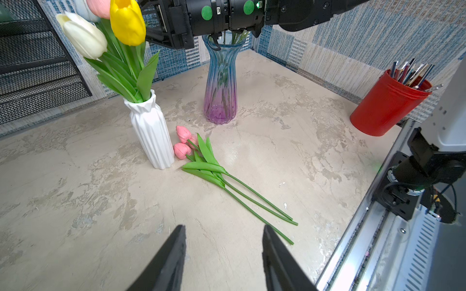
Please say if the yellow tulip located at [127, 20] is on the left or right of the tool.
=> I'm going with left.
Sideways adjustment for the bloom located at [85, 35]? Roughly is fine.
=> 145 mm left.
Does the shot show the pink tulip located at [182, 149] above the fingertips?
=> Yes.
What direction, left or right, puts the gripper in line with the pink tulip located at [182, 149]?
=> For the pink tulip located at [182, 149], it's left.
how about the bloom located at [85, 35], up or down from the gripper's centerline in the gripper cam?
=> The answer is up.
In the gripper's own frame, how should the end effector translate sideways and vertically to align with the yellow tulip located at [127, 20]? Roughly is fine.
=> It's 94 mm left and 114 mm up.
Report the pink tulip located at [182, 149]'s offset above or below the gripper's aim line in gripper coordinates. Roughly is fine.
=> It's 112 mm down.
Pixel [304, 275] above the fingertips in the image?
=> No.
